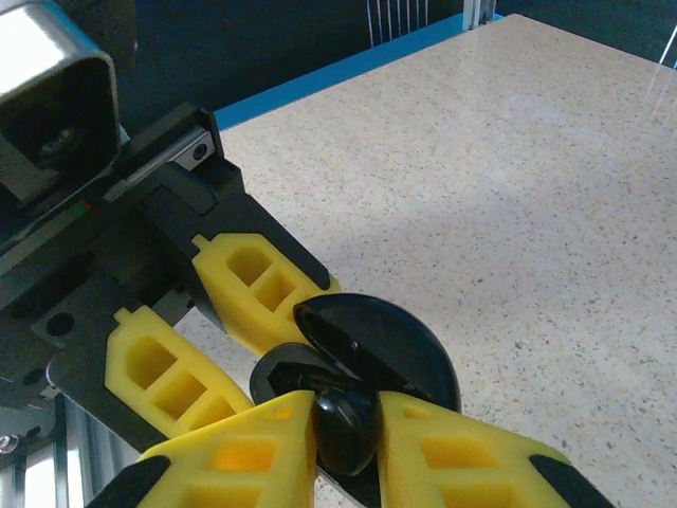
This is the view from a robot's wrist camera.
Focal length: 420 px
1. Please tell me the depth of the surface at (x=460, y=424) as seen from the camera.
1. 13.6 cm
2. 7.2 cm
2
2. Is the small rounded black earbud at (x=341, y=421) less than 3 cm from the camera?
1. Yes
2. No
2
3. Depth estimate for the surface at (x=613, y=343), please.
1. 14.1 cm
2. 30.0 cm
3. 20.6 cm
2
